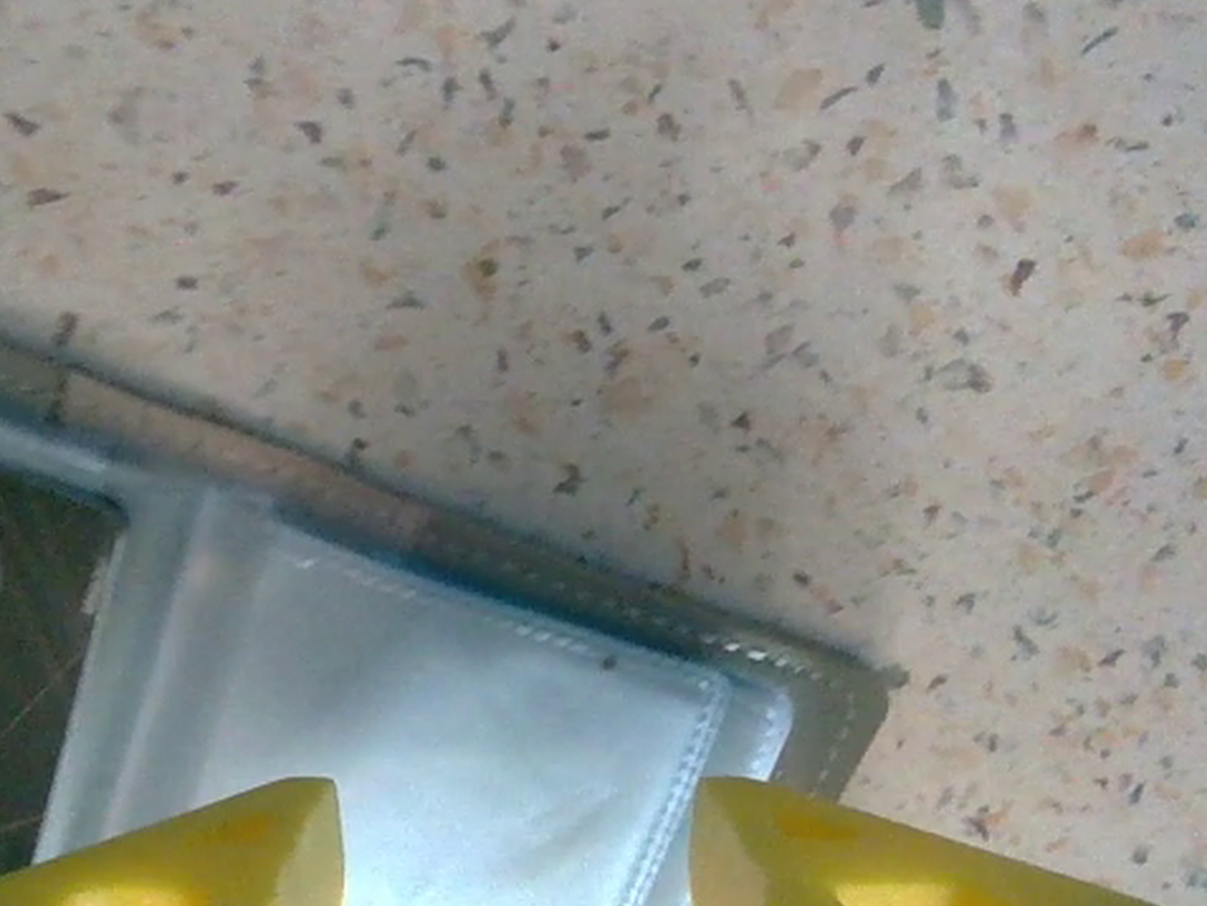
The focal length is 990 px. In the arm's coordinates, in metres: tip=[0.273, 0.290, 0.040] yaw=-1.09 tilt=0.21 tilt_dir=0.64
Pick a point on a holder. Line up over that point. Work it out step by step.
Holder: pixel (813, 712)
Where the gripper would land: (519, 711)
Gap right in the picture ≈ 0.035 m
Gap up in the picture ≈ -0.004 m
Picture right, in the arm's axes = (cos(yaw), sin(yaw)) = (cos(-1.09), sin(-1.09)) = (0.462, -0.887)
Picture up, in the arm's axes = (-sin(yaw), cos(yaw)) = (0.887, 0.462)
Move = gap right × picture right + gap up × picture up = 0.035 × (0.462, -0.887) + (-0.004) × (0.887, 0.462) = (0.013, -0.033) m
Goal = tip + move = (0.273, 0.290) + (0.013, -0.033) = (0.286, 0.257) m
Length of the move = √(0.013² + (-0.033)²) = 0.035 m
Lined up before the move (within 0.02 m)? 0.035 ≥ 0.02, so no
